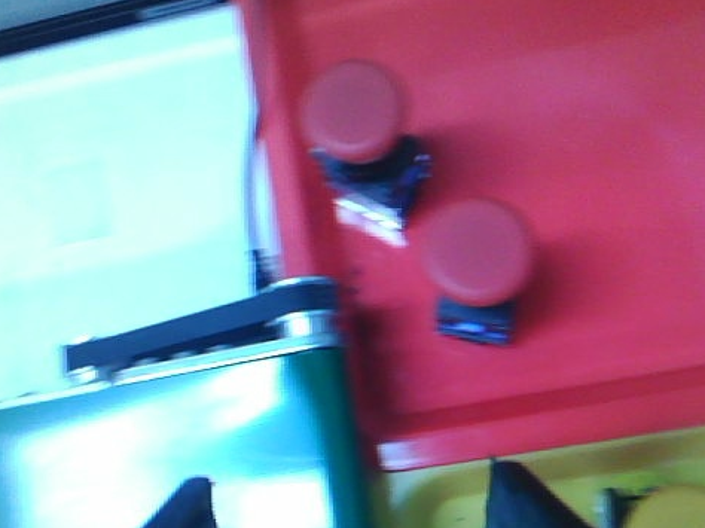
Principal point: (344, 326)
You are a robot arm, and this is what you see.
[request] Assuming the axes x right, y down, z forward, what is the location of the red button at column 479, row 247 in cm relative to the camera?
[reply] (4.4, -2.6, 24.0)
